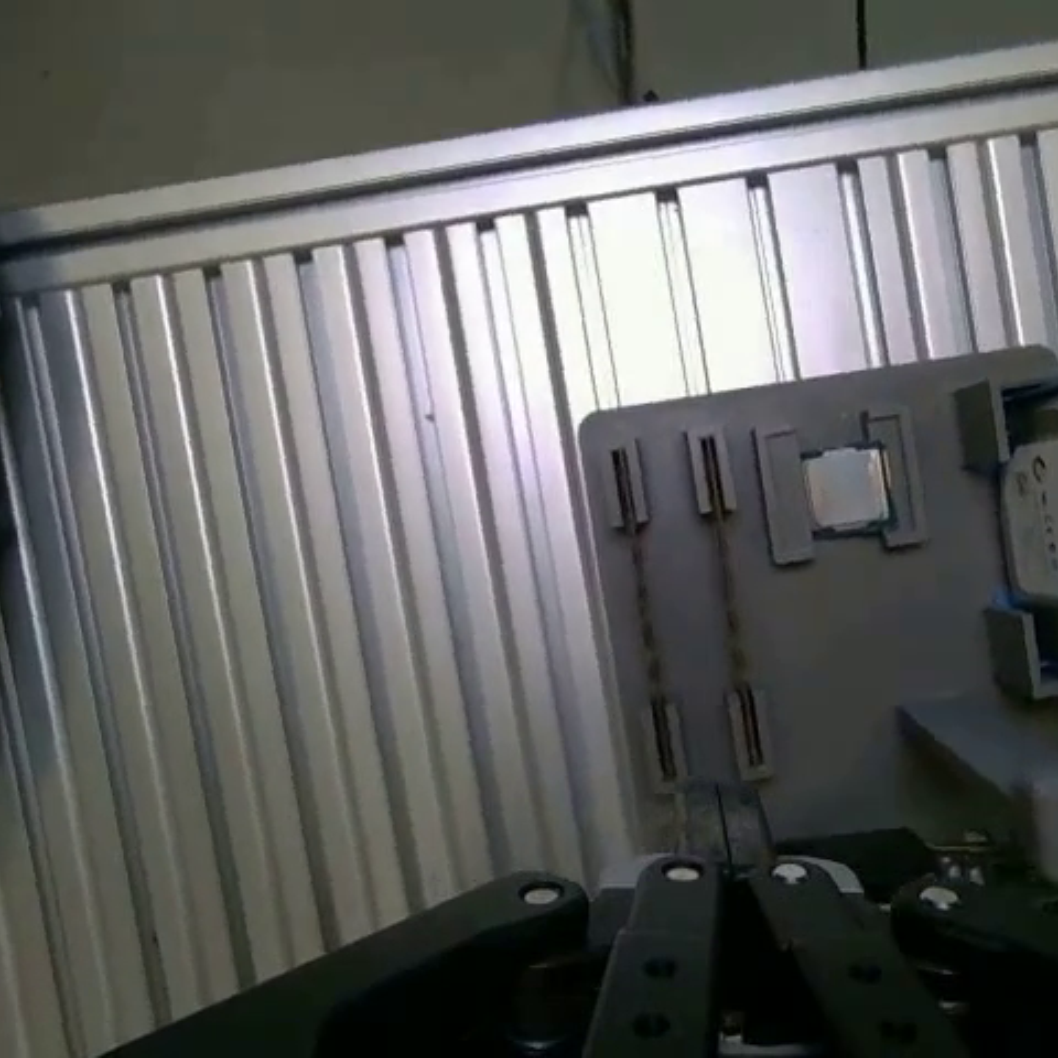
For a 6.5 centimetres opening, is the small chip narrow enough? (Y/N) Y
Distance of the small chip from the lens, in cm? 36.0
